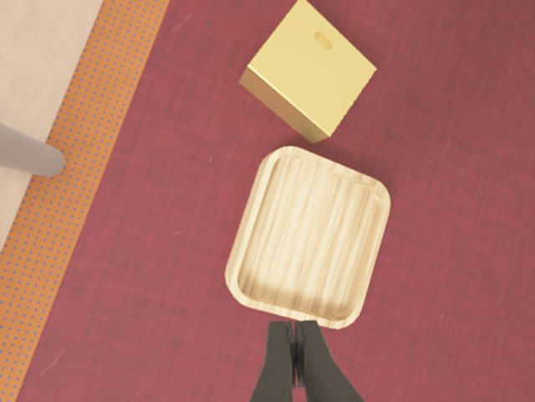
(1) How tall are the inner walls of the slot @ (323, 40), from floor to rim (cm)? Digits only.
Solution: 0.3
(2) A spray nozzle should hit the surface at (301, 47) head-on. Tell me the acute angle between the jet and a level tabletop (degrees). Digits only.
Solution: 90
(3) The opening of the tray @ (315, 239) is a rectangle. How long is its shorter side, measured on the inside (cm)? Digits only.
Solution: 10.7
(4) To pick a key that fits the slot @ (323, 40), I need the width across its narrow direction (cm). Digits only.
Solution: 0.8
